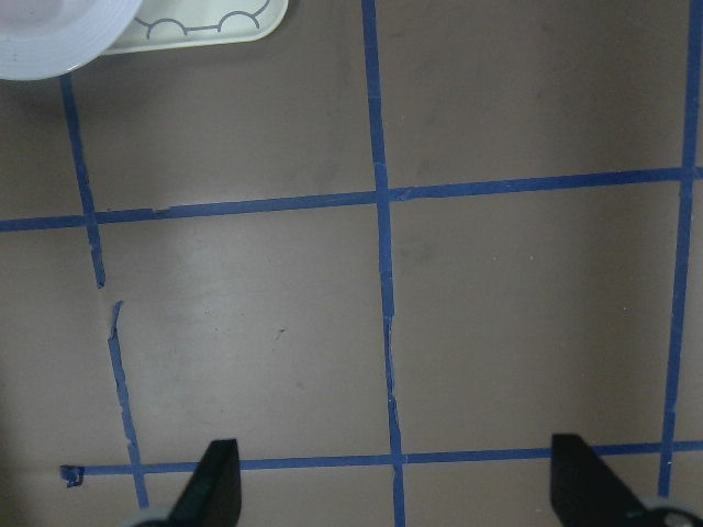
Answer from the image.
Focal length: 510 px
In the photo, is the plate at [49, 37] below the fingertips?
no

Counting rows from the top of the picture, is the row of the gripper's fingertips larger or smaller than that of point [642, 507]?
smaller

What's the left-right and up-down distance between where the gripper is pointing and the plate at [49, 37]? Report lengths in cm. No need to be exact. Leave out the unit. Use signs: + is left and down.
(24, -20)

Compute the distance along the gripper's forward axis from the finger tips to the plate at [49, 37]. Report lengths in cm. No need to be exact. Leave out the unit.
23

